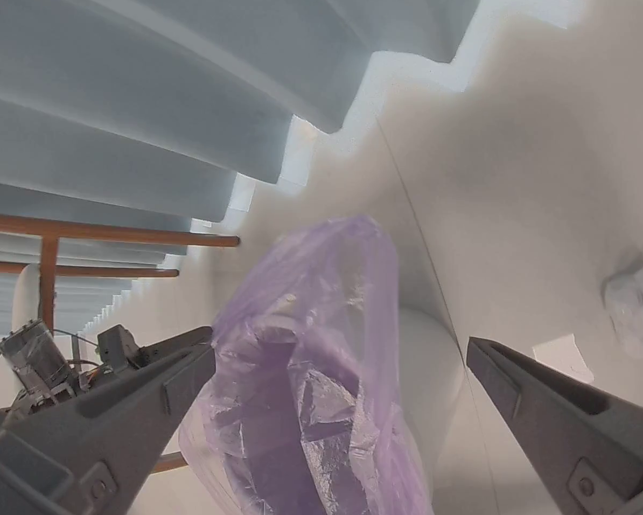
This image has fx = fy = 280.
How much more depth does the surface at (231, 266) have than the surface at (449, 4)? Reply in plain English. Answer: Looks like 42.4 cm.
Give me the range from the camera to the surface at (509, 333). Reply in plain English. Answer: The surface at (509, 333) sits about 30.3 cm away.
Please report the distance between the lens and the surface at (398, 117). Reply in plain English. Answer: Its depth is about 39.6 cm.
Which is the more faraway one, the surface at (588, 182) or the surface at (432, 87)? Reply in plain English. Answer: That would be the surface at (432, 87).
